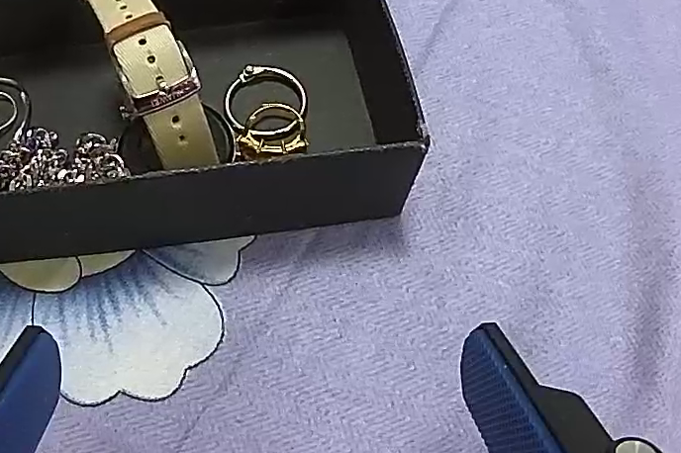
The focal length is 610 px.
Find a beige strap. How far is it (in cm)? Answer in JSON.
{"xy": [151, 62], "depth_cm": 15.7}
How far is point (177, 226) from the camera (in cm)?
18.0
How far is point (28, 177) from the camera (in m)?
0.200
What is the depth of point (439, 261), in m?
0.182
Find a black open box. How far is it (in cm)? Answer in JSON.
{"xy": [112, 211], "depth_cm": 16.6}
